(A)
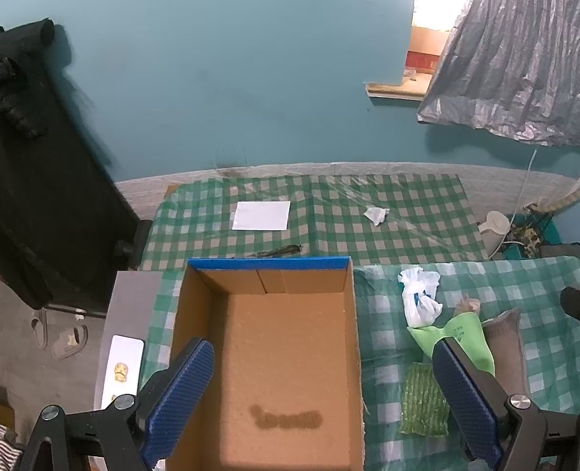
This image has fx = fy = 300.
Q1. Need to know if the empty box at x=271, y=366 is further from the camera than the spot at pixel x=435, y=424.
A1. yes

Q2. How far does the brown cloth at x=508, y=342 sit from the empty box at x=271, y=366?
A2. 35.9 cm

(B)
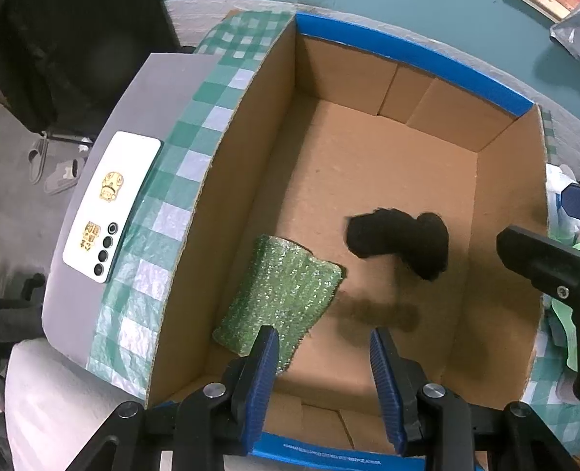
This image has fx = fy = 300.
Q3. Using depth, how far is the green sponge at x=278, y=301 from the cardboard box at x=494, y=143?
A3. 26.8 cm

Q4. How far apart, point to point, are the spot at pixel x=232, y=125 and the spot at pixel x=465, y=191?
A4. 24.3 cm

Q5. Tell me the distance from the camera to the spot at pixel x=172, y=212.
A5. 27.5 cm

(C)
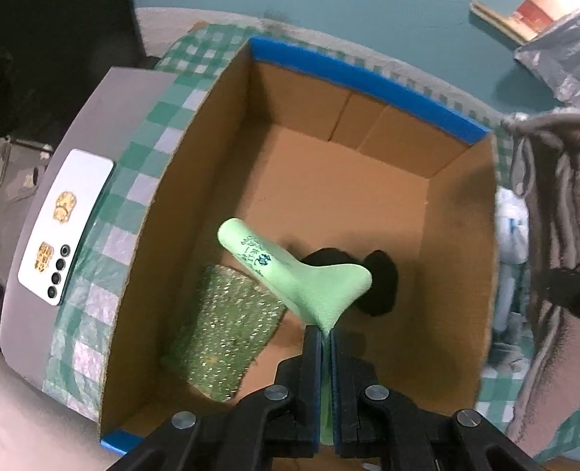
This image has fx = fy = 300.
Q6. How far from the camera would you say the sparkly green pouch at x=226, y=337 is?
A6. 23.1 cm

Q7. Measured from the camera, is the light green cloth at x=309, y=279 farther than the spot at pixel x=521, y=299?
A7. no

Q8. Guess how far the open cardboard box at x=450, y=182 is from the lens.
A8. 26.6 cm

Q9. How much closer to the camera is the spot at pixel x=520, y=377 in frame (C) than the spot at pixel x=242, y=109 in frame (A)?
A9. 59.6 cm

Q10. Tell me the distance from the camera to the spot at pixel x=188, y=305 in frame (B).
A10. 17.9 cm

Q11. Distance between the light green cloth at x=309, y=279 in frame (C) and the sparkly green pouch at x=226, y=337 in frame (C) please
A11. 12.7 cm

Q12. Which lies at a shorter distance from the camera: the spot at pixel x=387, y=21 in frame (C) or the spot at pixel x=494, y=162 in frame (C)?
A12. the spot at pixel x=494, y=162 in frame (C)

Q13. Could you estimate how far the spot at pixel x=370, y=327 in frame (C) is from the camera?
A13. 26.3 cm

